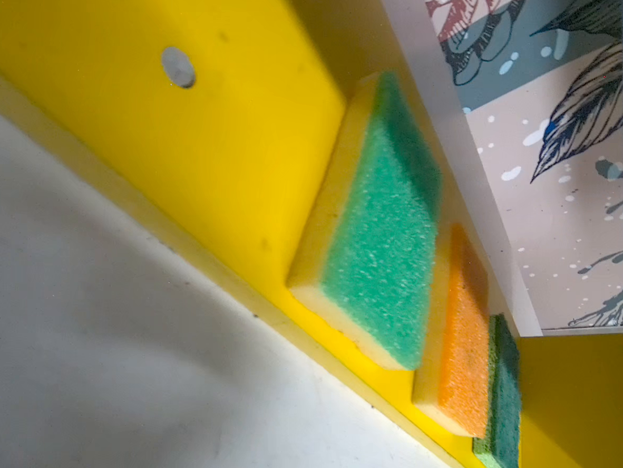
If y coordinates were measured upward from the bottom edge of the photo, which of the green sponge at pixel (359, 276) or the orange sponge at pixel (450, 381) would have the larger y?
the green sponge
If the green sponge at pixel (359, 276) and the orange sponge at pixel (450, 381) were slid sideways until both sat on one line of sight from the camera, which would block the view of the other, the green sponge at pixel (359, 276) or the orange sponge at pixel (450, 381)?
the green sponge
Of the statements the orange sponge at pixel (450, 381) is nearer or the green sponge at pixel (359, 276) is nearer, regarding closeness to the lens, which one holds?
the green sponge is nearer
